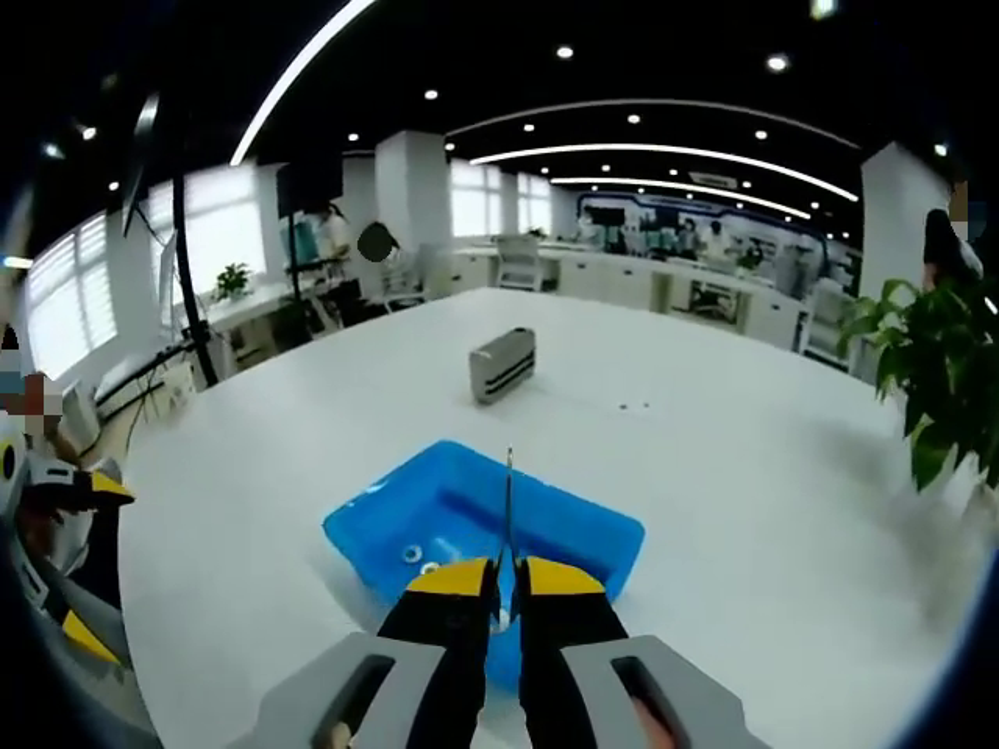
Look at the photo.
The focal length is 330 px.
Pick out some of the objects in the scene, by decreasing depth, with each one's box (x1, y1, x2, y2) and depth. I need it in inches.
- computer monitor: [587, 206, 626, 226]; 181.9 in
- office chair: [496, 234, 554, 292]; 109.7 in
- gray metal box: [470, 328, 535, 404]; 15.8 in
- blue plastic tray: [323, 442, 645, 691]; 10.2 in

